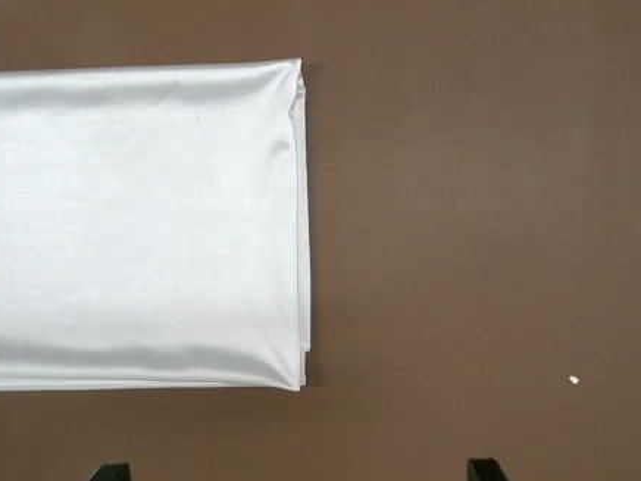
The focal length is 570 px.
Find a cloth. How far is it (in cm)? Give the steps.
Location: (91, 228)
Opposite edges: (85, 71), (87, 387)
Span in pixels = sqrt((87 - 85)^2 + (387 - 71)^2) = 316 px
Actual span: about 34.3 cm
Distance = focal length * actual span / span in pixels = 570 * 34.3 / 316 = 61.9 cm
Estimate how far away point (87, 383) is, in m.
0.62
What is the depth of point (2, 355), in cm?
62.6
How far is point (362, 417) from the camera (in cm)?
61.4
